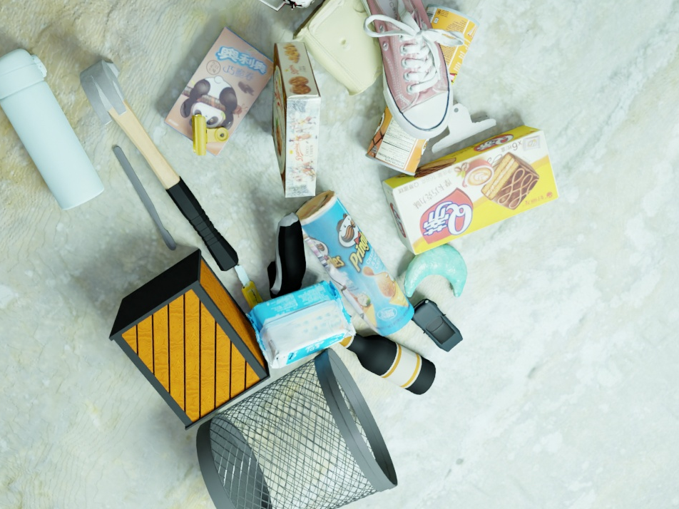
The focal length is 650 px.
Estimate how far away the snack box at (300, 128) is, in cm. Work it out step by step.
Edges: (296, 40), (296, 197)
True size across the line of sight ≈ 20.0 cm
Apparent size = 197 - 40 = 157 px
Distance = focal length · true size / apparent size = 650 · 20.0 / 157 = 82.8 cm
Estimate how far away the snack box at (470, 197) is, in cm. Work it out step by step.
Edges: (394, 220), (548, 158)
True size across the line of sight ≈ 24.3 cm
Apparent size = √((548 - 394)² + (220 - 158)²) = 166 px
Distance = focal length · true size / apparent size = 650 · 24.3 / 166 = 95.2 cm
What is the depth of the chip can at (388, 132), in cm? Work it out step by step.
Edges: (456, 10), (389, 167)
True size across the line of sight ≈ 23.4 cm
Apparent size = √((456 - 389)² + (167 - 10)²) = 171 px
Distance = focal length · true size / apparent size = 650 · 23.4 / 171 = 88.9 cm
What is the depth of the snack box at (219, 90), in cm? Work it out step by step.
Edges: (251, 45), (189, 139)
True size across the line of sight ≈ 15.3 cm
Apparent size = √((251 - 189)² + (139 - 45)²) = 113 px
Distance = focal length · true size / apparent size = 650 · 15.3 / 113 = 88.0 cm
